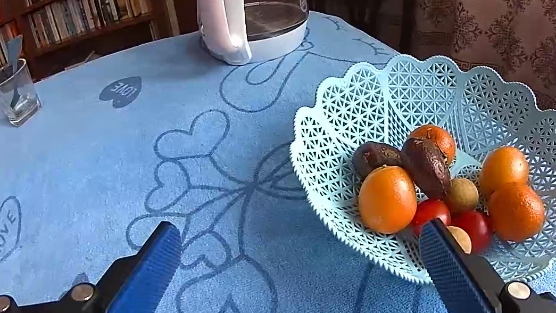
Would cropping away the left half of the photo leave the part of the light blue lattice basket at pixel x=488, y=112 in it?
yes
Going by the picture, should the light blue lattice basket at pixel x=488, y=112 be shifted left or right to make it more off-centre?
right
